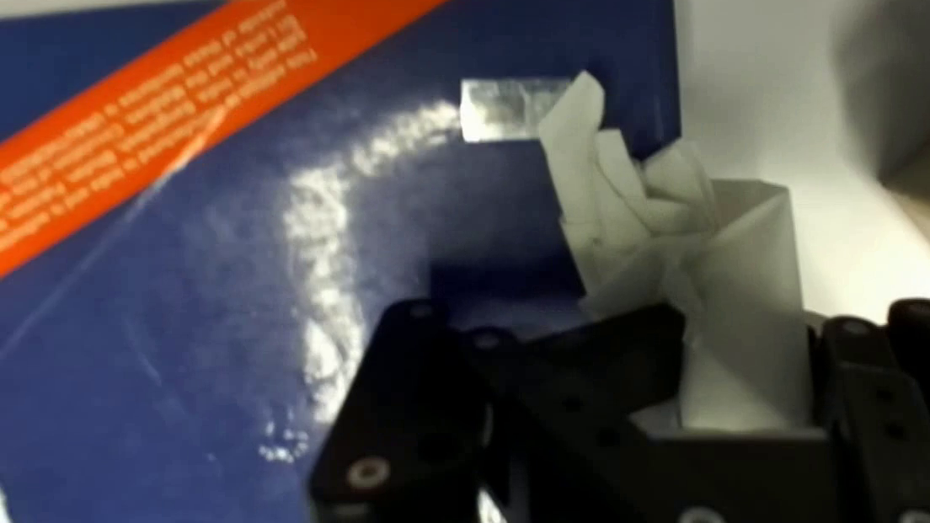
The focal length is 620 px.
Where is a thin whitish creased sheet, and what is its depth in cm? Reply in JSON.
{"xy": [679, 237], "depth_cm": 13.8}
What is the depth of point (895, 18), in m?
0.180
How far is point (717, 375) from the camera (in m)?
0.127
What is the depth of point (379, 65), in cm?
13.9
